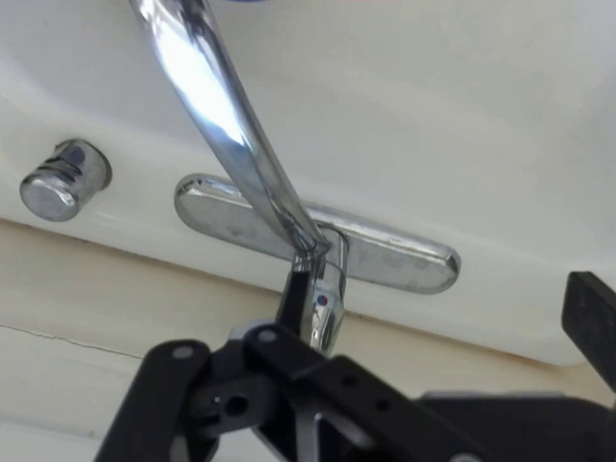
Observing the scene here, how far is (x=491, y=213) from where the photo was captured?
1.416ft

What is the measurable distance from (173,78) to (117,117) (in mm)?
210

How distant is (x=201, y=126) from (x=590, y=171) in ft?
1.420

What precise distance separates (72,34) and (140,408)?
408 millimetres

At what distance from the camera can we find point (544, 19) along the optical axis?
464 mm

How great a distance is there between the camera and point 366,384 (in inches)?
3.50

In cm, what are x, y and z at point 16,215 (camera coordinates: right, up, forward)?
(-26.0, 1.3, 44.9)

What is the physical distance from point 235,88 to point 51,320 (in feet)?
1.052

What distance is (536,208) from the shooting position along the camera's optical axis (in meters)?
0.455

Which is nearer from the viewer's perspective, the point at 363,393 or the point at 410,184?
the point at 363,393

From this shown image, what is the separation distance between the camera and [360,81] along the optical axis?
1.690 ft

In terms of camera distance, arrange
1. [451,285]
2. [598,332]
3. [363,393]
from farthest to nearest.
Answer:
[451,285] > [598,332] > [363,393]

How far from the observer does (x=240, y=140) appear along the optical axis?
226mm

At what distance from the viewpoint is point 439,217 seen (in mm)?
413

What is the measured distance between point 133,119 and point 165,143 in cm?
3.0

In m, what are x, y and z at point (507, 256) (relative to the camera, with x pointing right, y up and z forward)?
(0.186, -0.024, 0.424)

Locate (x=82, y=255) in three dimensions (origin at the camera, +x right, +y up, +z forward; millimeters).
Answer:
(-212, -23, 466)

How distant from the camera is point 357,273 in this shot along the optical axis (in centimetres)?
43.6

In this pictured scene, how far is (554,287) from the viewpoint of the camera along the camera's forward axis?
44.0cm

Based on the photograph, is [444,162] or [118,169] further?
[444,162]

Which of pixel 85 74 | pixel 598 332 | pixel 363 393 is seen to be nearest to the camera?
pixel 363 393

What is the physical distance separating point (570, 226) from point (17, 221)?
0.515m

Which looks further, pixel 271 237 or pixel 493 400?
pixel 271 237
